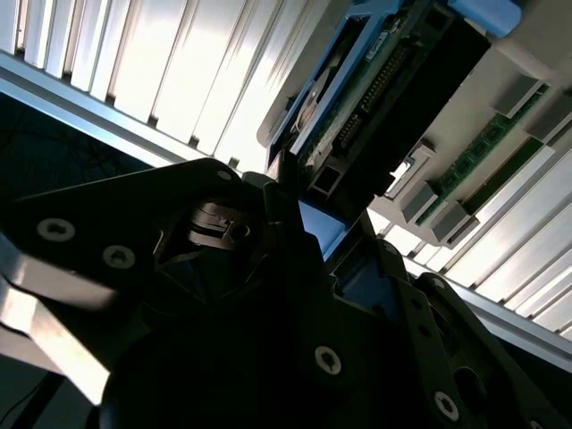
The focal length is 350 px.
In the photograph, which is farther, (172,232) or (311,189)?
(311,189)

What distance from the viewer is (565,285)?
36.1cm

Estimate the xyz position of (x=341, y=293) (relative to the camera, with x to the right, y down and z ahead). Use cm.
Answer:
(2.0, 2.9, 12.5)

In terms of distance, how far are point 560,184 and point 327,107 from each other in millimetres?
283

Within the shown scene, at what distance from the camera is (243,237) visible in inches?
4.38

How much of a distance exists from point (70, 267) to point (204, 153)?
272 mm

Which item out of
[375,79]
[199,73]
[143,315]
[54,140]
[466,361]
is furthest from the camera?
[54,140]

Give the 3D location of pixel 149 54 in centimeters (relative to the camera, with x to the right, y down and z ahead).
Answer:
(-11.0, -12.9, 28.5)

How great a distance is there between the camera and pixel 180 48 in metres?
0.281

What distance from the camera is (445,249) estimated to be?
0.352m

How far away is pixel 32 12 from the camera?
0.277 m

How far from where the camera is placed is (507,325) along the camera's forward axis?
399 mm

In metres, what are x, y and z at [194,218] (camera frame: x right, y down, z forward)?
(-0.027, 0.002, 0.104)

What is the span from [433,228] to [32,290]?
322 mm

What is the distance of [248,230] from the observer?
0.111 metres

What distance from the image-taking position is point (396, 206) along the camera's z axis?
317mm

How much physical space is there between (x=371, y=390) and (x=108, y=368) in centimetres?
5.0

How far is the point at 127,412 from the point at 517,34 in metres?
0.166

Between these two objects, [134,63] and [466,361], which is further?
[134,63]

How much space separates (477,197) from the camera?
0.310m

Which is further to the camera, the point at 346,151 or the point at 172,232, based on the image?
the point at 346,151

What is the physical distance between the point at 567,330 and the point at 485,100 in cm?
29.3

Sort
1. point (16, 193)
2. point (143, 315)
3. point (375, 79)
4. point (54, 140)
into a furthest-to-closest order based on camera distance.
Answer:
point (16, 193) > point (54, 140) > point (375, 79) > point (143, 315)
